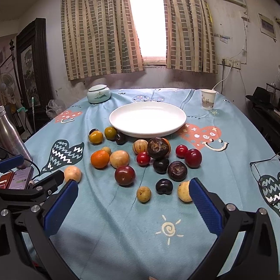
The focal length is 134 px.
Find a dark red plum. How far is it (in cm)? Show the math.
Pixel: (124, 175)
Endpoints: (114, 176), (135, 176)
Size in the image = 135 - 114 = 21 px
Actual size ≈ 4.0 cm
Depth = focal length * actual size / size in the image = 134 * 4.0 / 21 = 25.5 cm
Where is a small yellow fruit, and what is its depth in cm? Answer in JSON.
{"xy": [143, 194], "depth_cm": 21.1}
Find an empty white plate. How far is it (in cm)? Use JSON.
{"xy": [147, 118], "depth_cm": 47.5}
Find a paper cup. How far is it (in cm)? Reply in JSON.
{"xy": [208, 99], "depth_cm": 48.2}
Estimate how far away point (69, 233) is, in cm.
16.5
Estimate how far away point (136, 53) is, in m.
1.030
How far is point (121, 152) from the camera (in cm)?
29.8
